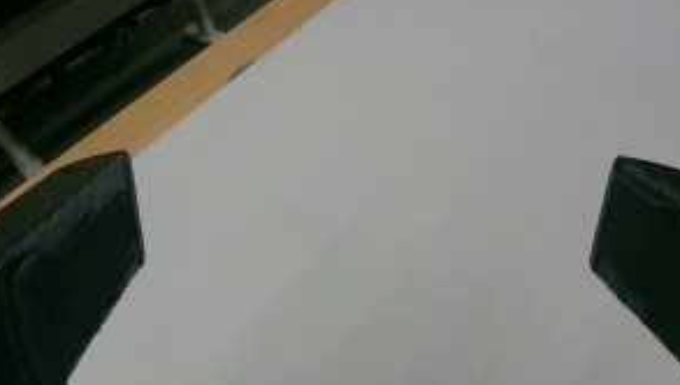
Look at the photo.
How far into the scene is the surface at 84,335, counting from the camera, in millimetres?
About 76 mm

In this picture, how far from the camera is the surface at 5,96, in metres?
About 1.520 m

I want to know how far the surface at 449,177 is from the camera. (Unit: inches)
About 10.9 in

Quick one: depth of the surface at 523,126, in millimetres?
About 289 mm

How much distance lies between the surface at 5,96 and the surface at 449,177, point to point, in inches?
About 66.0 in

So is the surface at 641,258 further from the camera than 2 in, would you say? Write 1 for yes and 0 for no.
1

